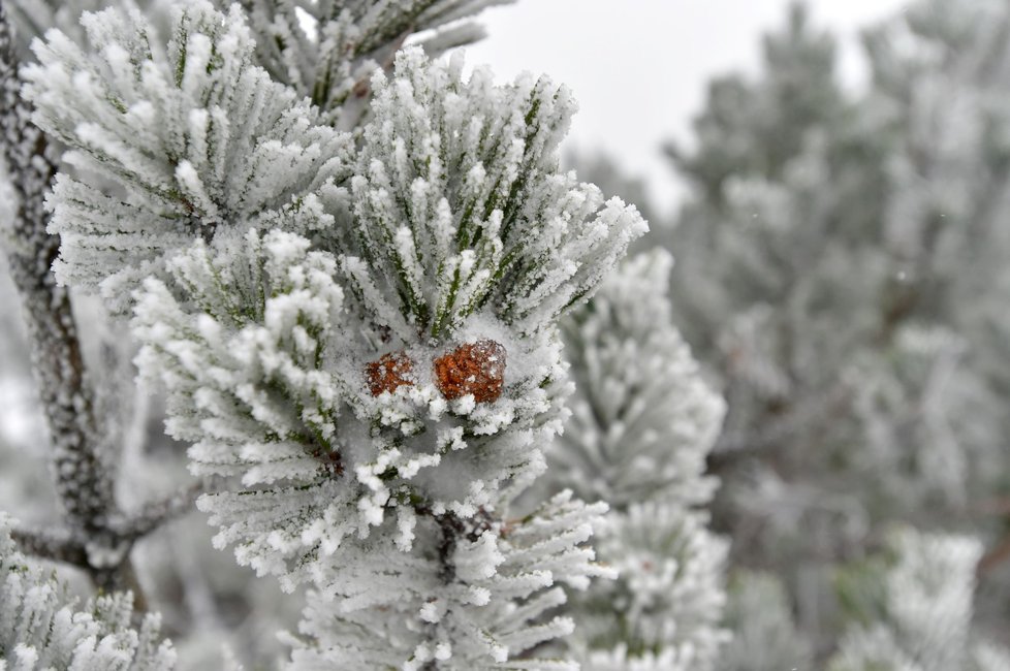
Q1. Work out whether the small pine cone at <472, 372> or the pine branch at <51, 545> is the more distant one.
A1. The pine branch

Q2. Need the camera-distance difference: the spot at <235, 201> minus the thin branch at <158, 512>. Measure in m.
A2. -0.098 metres

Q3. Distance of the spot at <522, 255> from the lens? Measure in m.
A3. 0.361 metres

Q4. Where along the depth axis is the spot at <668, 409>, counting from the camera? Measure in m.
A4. 0.516 metres

